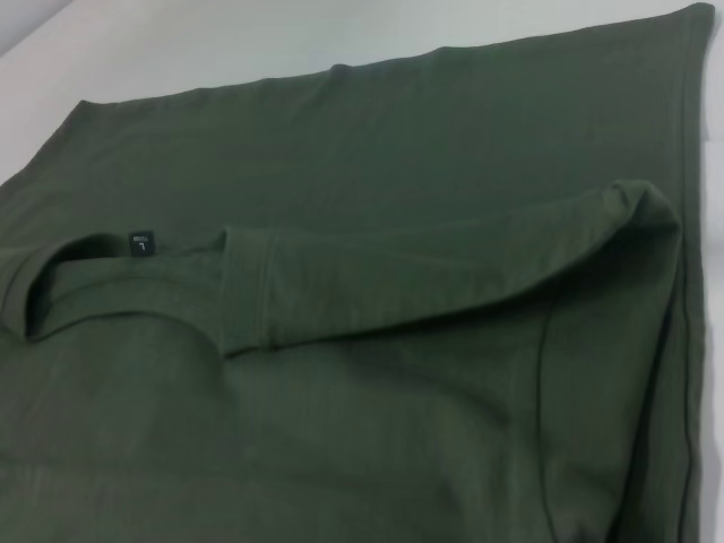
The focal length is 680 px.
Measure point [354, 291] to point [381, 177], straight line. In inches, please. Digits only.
4.4
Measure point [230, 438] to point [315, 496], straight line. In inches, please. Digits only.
2.1
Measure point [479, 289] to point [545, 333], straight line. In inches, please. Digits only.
1.4
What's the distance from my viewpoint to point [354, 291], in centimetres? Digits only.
31.2
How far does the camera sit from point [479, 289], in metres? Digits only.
0.290
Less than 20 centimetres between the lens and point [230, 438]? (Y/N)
N
